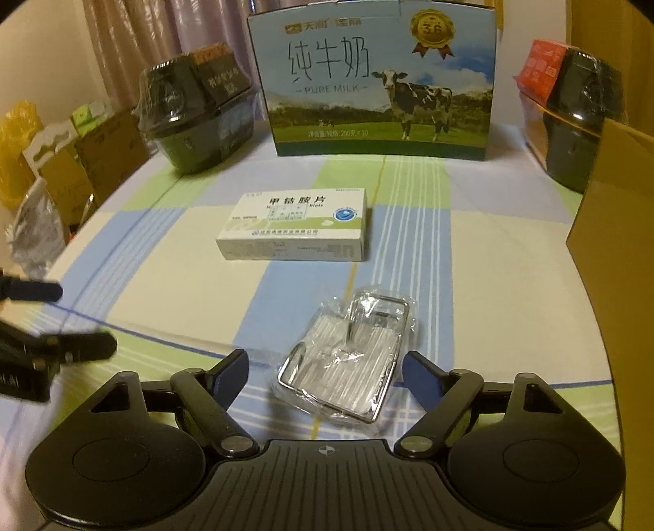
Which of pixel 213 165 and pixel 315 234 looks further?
pixel 213 165

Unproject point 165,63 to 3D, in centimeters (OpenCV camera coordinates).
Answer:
(-19.5, -26.7, 26.4)

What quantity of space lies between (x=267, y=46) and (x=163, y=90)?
5.37 inches

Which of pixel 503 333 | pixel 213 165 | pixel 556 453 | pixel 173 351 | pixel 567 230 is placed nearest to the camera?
pixel 556 453

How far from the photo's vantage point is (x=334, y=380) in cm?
13.0

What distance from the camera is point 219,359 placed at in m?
0.193

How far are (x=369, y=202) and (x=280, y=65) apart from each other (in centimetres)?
19.3

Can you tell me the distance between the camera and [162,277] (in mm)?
255

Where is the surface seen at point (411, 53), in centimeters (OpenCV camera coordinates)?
(9.0, -24.0, 24.4)

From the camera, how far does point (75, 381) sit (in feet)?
0.613

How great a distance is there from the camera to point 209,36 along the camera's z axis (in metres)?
0.930

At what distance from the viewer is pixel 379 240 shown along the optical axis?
24.8cm

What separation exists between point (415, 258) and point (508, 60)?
28.26 inches

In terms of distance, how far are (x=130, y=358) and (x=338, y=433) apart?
168 millimetres

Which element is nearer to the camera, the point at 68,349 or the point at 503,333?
the point at 68,349

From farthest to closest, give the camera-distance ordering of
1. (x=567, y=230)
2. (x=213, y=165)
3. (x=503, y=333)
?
(x=213, y=165) → (x=567, y=230) → (x=503, y=333)

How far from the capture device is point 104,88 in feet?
3.631

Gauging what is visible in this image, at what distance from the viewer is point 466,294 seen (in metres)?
0.201

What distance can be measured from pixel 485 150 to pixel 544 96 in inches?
4.29

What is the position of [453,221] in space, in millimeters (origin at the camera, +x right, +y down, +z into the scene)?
(115, -54, 253)

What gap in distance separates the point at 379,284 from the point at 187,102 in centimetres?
31.4

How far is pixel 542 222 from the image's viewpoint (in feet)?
0.788

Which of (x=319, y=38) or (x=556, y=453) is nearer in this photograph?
(x=556, y=453)
